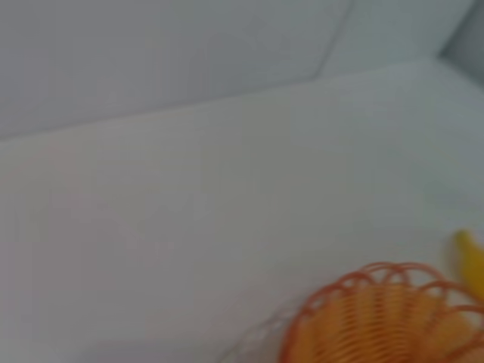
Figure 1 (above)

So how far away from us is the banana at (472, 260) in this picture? 16.3 in
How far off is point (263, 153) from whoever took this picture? 17.8 in
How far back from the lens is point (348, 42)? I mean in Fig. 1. 22.0 in
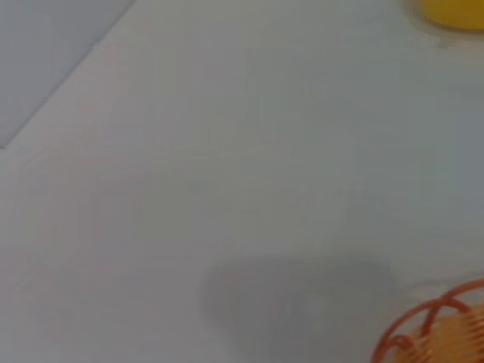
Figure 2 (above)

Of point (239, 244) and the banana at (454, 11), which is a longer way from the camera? The banana at (454, 11)
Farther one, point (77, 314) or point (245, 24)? Point (245, 24)
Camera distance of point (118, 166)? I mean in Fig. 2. 13.7 in
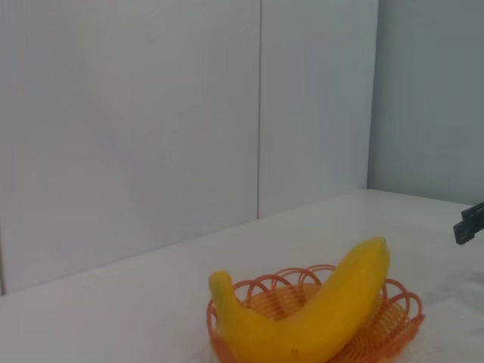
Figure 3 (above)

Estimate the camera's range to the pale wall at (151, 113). 21.4 in
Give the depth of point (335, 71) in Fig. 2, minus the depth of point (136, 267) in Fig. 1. 2.5 in
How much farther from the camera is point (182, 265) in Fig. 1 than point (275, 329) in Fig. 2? 2.7 in
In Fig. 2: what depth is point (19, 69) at 13.9 in
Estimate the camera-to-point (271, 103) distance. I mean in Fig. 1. 21.0 in
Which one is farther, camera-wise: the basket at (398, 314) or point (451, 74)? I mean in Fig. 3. Point (451, 74)
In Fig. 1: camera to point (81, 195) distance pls 13.3 in
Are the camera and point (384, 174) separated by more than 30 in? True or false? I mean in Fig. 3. True
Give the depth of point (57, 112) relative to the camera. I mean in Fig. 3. 18.2 in
